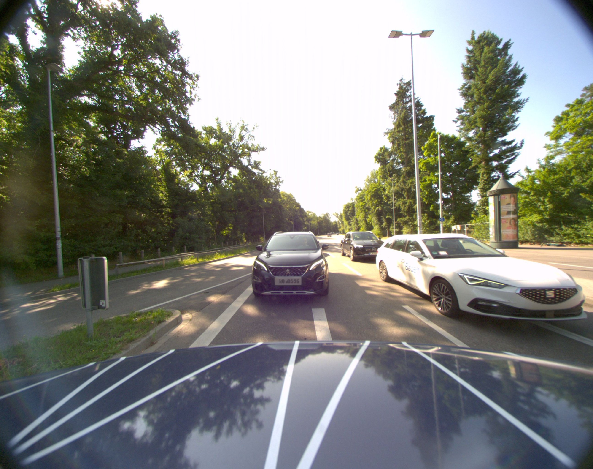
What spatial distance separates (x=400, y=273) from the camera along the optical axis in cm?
516

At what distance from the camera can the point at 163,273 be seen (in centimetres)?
1050

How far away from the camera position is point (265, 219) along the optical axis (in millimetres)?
48643

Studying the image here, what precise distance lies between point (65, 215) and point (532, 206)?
32939mm

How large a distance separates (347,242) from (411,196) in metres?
32.7

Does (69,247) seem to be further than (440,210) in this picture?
No

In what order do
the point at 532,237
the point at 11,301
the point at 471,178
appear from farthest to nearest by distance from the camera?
the point at 471,178 > the point at 532,237 > the point at 11,301

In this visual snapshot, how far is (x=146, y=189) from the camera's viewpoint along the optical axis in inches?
684

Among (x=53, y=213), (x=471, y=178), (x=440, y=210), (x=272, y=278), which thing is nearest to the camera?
(x=272, y=278)

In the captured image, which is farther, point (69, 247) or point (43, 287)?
point (69, 247)

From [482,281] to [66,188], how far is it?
721 inches

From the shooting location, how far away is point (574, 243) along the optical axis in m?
14.5

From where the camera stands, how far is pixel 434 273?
391 cm

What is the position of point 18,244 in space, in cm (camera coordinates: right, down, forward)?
(-1319, 37, 983)

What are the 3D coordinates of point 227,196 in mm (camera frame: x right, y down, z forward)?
(-9806, -5667, 29337)

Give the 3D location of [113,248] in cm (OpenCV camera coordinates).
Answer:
(-1220, 79, 1381)

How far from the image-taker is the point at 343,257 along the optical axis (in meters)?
13.7

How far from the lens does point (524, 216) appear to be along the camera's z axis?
65.1ft

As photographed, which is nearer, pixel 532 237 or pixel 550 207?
pixel 550 207

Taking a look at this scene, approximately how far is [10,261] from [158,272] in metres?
6.08

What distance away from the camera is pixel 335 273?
8588 millimetres

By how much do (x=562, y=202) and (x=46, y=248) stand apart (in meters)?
34.0

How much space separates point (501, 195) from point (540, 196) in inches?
199
